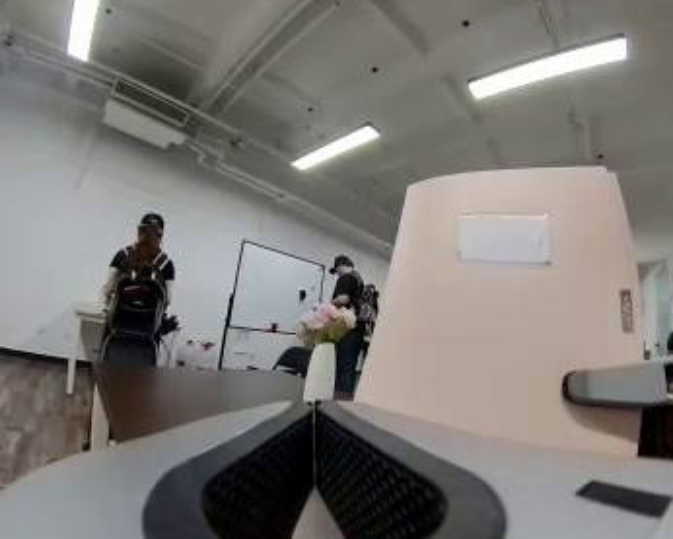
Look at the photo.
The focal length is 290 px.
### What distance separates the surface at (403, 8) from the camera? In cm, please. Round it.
207 cm

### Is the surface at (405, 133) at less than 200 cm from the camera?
nope

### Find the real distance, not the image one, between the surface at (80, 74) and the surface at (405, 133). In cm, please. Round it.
418 cm

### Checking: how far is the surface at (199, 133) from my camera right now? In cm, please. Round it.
326 cm

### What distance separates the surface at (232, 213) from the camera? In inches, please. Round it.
164 in

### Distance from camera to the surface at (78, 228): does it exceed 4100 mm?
nope

